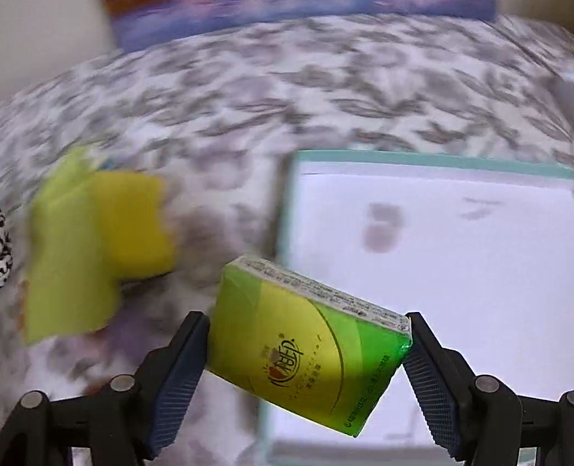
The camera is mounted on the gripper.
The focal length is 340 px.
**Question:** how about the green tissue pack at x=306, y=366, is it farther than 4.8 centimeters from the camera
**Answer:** yes

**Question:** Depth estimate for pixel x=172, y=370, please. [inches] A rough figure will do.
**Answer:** Roughly 3 inches from the viewpoint.

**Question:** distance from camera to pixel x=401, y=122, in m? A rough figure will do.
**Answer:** It's about 0.30 meters away.

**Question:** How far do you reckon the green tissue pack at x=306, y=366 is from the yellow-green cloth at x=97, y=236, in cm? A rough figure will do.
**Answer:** Approximately 18 centimeters.

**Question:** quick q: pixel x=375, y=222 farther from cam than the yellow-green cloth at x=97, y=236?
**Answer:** yes

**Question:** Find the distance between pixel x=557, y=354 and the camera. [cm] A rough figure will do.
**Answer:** About 19 centimeters.

